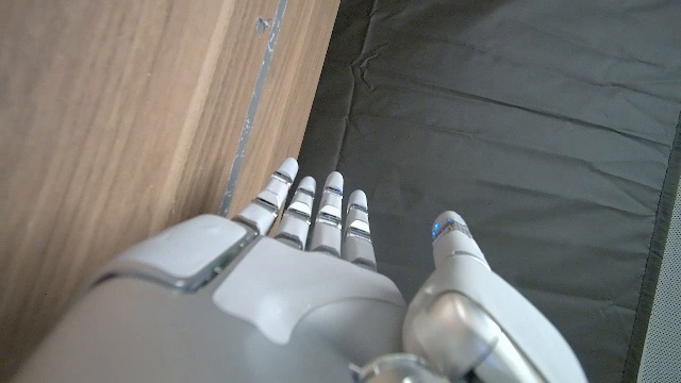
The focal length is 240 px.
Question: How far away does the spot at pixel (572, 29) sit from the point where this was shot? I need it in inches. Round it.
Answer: 22

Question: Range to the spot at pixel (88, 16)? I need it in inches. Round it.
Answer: 4

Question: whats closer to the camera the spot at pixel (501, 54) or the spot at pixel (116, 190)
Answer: spot at pixel (116, 190)

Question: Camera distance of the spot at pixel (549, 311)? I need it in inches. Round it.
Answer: 21

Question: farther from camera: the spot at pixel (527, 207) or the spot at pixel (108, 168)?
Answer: spot at pixel (527, 207)

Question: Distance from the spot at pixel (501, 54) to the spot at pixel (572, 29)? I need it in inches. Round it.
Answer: 7

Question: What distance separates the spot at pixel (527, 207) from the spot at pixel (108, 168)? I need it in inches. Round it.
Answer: 27

